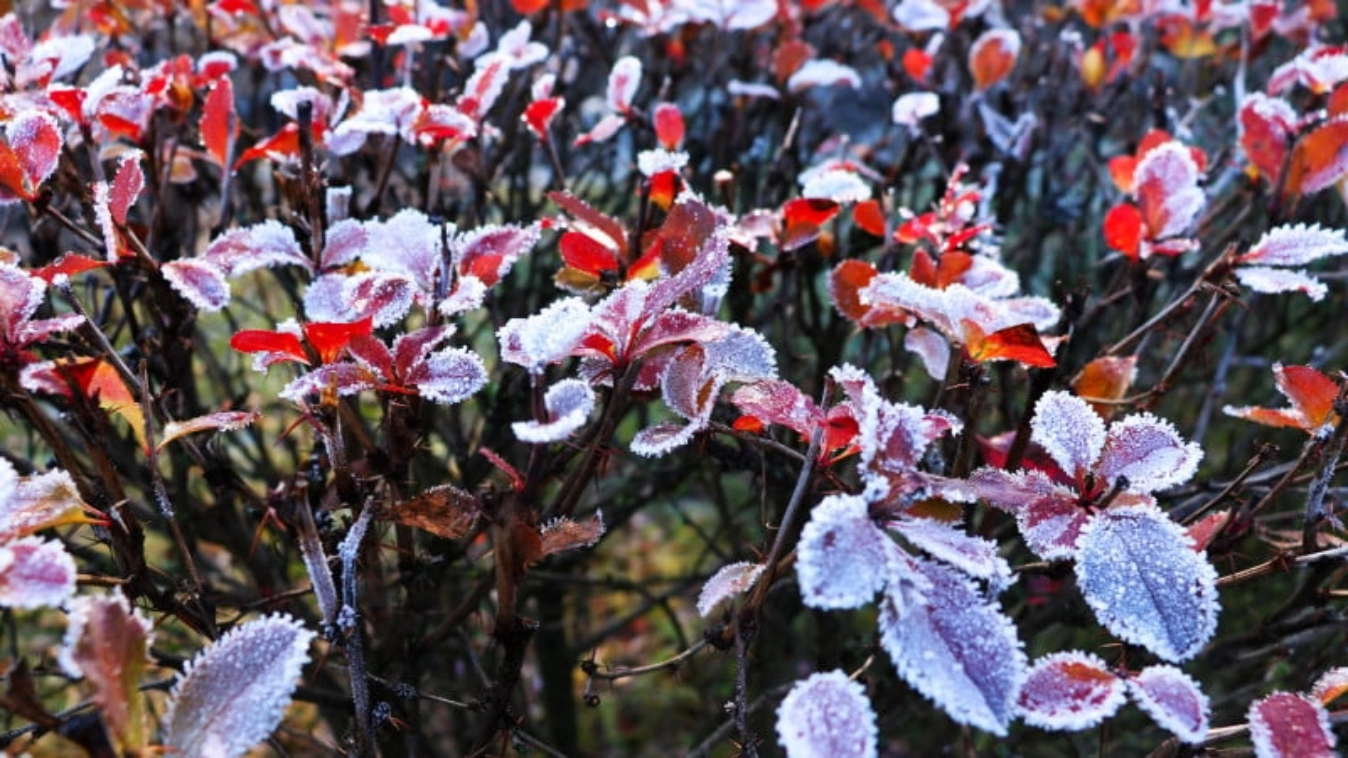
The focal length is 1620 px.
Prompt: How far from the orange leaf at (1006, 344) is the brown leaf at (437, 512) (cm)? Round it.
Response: 12cm

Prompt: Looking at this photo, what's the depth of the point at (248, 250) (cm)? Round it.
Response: 40cm

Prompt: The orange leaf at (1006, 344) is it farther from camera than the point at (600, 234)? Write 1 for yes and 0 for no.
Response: 0

